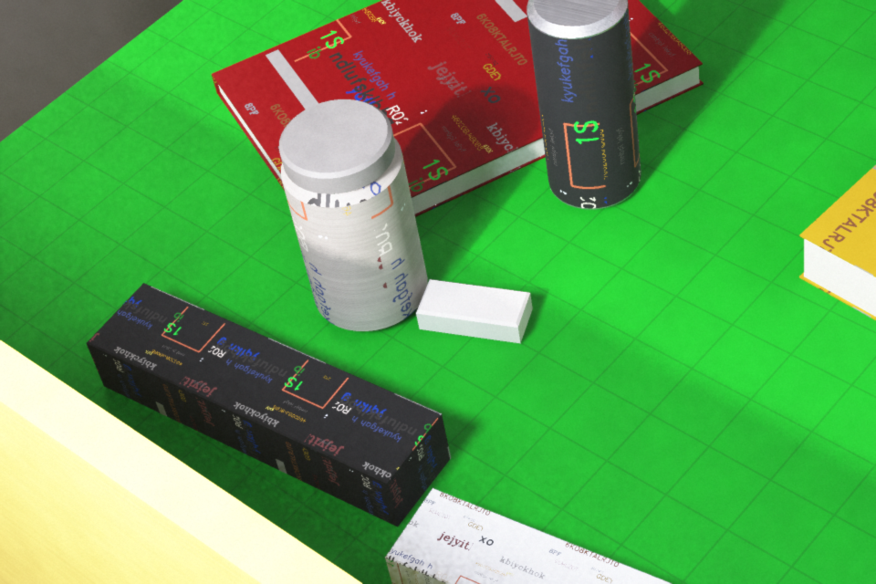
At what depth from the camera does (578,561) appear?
2.848 ft

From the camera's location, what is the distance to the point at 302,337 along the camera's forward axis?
1.03 metres

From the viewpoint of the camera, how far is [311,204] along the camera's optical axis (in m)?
0.96

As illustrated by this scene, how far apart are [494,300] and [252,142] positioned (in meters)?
0.22

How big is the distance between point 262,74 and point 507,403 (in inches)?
11.86

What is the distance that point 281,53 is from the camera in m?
1.18

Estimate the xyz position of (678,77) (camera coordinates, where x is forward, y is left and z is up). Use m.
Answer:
(1.117, -0.142, 0.127)

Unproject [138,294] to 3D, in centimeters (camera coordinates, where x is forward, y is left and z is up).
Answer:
(102.1, 16.2, -0.1)

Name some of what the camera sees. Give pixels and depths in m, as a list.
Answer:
- box (272,402): 0.956 m
- jar (353,214): 0.959 m

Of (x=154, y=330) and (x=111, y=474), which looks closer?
(x=111, y=474)

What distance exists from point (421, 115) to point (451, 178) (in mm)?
59

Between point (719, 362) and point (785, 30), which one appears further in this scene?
point (785, 30)

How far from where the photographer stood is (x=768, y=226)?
41.10 inches

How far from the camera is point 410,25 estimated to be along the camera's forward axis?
117.8 centimetres

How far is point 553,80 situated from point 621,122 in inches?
1.96

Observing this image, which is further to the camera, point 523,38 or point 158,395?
point 523,38

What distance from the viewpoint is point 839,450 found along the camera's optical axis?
0.94 m

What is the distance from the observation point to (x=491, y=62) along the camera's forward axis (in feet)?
3.75
